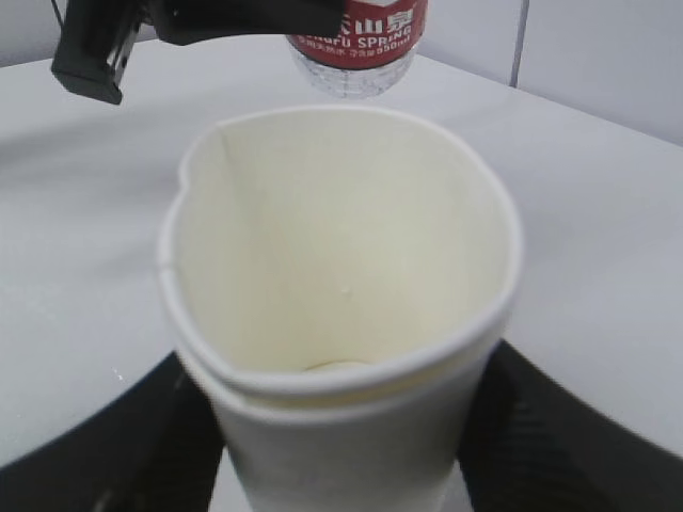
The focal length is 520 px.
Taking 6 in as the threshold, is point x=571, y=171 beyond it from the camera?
yes
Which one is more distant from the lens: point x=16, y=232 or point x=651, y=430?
point x=16, y=232
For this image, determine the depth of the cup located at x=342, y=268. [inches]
5.4
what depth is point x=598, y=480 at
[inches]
2.4
